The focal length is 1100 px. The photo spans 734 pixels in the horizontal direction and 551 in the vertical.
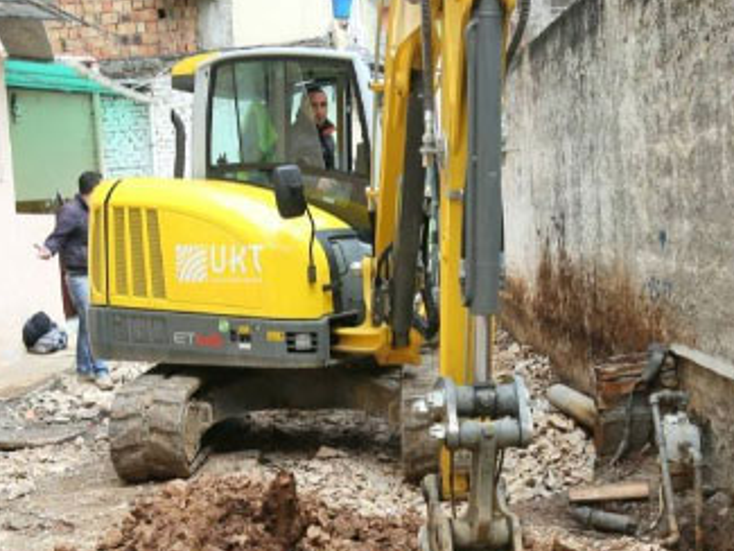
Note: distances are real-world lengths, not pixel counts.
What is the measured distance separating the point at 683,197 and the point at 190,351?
9.36 feet

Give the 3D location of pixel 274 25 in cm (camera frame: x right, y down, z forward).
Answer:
(-166, -445, 1999)

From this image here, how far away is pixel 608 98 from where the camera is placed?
6.96 m

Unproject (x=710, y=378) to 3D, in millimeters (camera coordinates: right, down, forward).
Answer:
(1603, 482, 5111)

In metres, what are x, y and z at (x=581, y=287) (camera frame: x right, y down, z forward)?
(1.50, 0.09, 7.70)

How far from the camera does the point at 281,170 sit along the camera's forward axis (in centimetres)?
606

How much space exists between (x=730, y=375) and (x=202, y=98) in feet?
11.8

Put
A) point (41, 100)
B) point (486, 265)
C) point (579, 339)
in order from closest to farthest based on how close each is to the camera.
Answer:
point (486, 265)
point (579, 339)
point (41, 100)

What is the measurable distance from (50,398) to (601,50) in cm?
527

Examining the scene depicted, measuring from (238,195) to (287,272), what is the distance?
620 mm

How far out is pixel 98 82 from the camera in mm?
17964

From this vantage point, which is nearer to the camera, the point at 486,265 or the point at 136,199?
the point at 486,265

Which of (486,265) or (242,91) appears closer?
(486,265)

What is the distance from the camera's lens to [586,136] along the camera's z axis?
24.9 ft

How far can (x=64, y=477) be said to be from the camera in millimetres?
6670

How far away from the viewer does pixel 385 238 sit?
598cm

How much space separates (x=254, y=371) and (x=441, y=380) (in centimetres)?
343

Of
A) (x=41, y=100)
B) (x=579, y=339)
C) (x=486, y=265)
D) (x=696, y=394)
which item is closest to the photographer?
(x=486, y=265)

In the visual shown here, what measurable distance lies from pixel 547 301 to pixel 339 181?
9.21 feet

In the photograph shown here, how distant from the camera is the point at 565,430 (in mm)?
6737

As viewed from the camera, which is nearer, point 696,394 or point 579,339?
point 696,394

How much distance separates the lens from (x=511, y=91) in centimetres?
1063

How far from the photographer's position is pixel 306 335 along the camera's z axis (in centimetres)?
605
